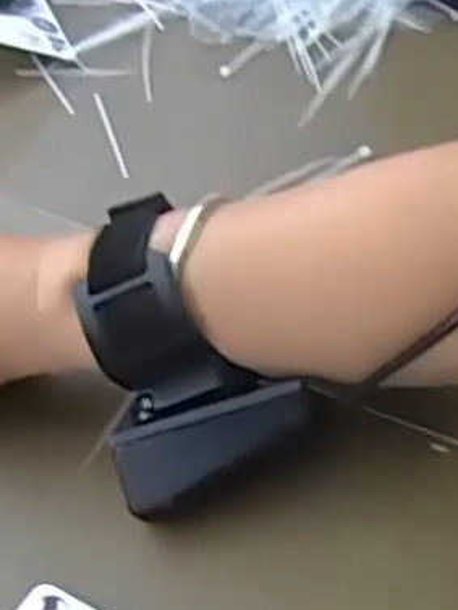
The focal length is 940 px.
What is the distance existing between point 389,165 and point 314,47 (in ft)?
0.72

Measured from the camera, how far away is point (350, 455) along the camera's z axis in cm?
34.0

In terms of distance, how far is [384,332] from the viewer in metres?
0.30

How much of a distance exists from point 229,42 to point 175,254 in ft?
0.77

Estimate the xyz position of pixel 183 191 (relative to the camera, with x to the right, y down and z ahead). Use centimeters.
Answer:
(-2.3, -5.7, 49.0)

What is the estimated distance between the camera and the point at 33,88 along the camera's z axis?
50.1 centimetres

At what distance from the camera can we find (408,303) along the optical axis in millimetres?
300

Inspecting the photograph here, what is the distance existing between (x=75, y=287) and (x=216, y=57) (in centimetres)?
23.3

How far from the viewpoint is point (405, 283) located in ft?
0.98

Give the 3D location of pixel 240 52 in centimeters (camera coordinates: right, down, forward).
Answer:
(0.6, -13.0, 50.4)

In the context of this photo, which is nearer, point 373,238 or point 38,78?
point 373,238

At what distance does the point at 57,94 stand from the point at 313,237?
0.794 ft

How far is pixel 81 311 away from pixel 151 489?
0.208 feet

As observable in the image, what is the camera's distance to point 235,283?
0.31 m

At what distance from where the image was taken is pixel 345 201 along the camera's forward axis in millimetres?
304

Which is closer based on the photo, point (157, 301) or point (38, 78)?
point (157, 301)

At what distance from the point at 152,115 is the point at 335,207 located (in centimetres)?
21.2

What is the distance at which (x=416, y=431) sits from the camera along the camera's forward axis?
1.137ft

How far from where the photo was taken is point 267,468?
0.34 metres

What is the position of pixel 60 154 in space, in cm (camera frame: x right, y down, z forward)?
(-8.4, -7.5, 48.5)
